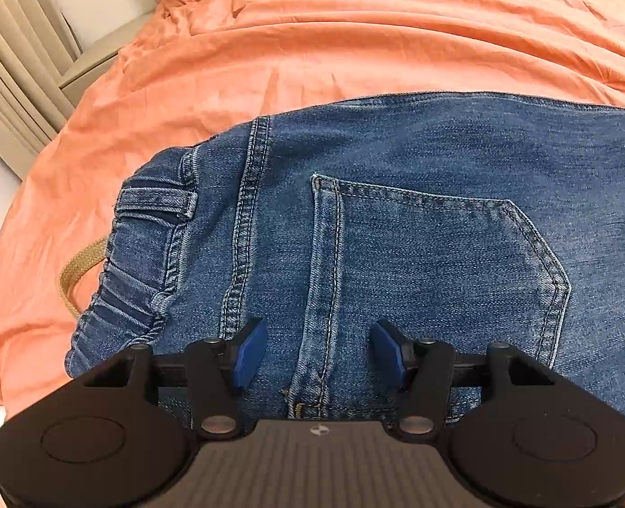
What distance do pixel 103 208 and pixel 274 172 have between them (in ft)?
0.554

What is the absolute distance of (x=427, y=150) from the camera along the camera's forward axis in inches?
6.96

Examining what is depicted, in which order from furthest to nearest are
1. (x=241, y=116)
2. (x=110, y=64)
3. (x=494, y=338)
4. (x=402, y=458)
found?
(x=110, y=64)
(x=241, y=116)
(x=494, y=338)
(x=402, y=458)

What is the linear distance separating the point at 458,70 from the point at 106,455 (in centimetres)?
32.1

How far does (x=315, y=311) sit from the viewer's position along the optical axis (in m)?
0.154

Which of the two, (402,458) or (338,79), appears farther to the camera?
(338,79)

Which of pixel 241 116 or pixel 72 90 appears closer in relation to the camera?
pixel 241 116

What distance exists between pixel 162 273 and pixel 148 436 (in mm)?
139

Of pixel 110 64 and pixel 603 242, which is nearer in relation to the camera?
pixel 603 242

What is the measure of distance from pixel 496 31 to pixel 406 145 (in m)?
0.220

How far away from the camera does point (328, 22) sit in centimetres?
27.8

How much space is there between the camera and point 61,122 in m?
0.902

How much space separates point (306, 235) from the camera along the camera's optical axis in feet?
0.552

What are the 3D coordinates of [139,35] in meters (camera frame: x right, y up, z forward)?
(-0.412, 0.511, 0.591)

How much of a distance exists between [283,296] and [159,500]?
0.400ft

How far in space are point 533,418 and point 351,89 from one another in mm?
254

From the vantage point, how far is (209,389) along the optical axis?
0.075m

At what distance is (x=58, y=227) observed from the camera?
255 mm

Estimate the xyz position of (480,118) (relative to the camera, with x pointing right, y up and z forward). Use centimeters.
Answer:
(10.4, 8.3, 17.8)

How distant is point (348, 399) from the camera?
0.136 m

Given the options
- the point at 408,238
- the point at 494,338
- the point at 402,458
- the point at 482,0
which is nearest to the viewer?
the point at 402,458

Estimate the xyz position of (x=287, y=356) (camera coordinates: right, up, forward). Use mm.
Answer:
(-12, -47, 148)

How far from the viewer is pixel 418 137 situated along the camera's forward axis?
18.0cm
